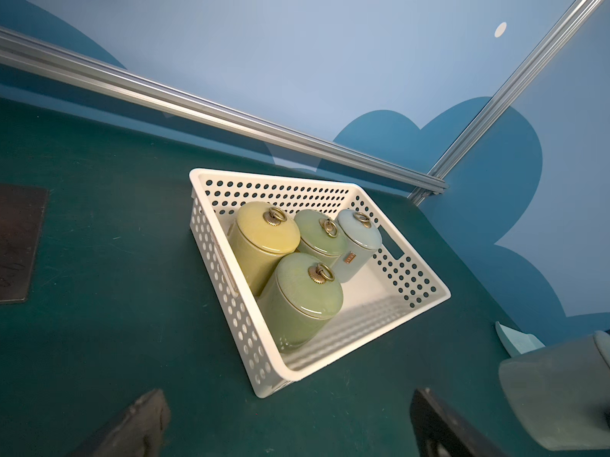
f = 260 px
Prompt: Tell me the along-axis distance from the gripper's tips to the green canister located at (300,299). Give it in inches.
Response: roughly 5.2 inches

Prompt: Which way, and how far, should the hand shift sideways to be centered on the green canister located at (300,299), in inches?
Response: right by 0.4 inches

Prompt: Is the yellow canister located at (262,233) on the gripper's line, within 2 inches?
Response: yes

Prompt: What is the separation between the fingertips and the basket located at (394,288), in inches?
Response: roughly 16.0 inches

